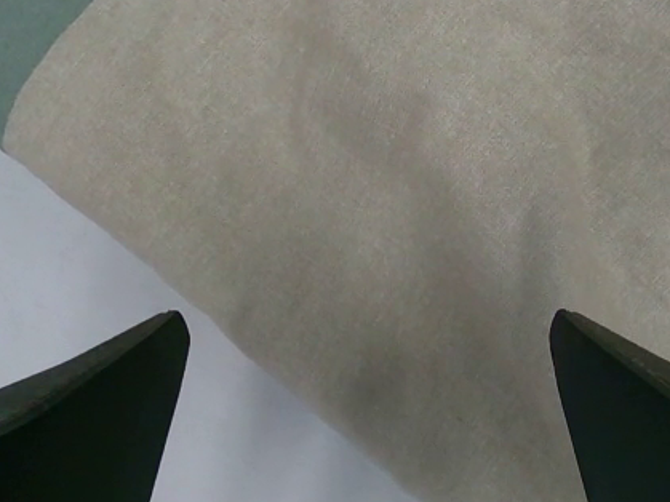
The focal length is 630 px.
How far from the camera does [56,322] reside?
275mm

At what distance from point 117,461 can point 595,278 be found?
0.140 meters

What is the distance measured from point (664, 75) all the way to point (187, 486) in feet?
0.755

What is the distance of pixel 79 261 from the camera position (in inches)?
10.47

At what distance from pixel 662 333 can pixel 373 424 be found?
0.312 ft

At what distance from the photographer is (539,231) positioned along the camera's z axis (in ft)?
0.583

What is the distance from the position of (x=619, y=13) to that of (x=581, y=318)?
3.45 inches

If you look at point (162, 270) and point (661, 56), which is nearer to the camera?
point (661, 56)

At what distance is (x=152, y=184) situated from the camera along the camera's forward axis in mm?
198

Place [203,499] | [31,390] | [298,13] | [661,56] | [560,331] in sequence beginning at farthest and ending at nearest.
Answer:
1. [203,499]
2. [298,13]
3. [661,56]
4. [560,331]
5. [31,390]

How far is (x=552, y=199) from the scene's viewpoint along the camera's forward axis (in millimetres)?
177

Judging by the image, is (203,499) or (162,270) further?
(203,499)

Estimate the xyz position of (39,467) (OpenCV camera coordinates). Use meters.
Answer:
(-0.040, 0.030, 0.087)

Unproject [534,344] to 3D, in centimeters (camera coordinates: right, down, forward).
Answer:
(5.9, 2.8, 18.2)

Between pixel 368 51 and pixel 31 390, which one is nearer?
pixel 31 390

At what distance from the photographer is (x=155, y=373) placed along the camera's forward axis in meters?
0.131

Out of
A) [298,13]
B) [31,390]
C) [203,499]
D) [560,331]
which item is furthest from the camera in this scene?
[203,499]

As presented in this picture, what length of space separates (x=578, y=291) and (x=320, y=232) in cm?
8.0

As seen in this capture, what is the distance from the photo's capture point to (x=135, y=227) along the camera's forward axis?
0.654ft

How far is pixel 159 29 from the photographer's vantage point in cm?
20.0

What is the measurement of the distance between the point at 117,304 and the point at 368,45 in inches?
5.94

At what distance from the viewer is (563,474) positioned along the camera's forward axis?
19.5 cm

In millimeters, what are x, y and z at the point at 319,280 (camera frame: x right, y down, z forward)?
(-5, 9, 199)
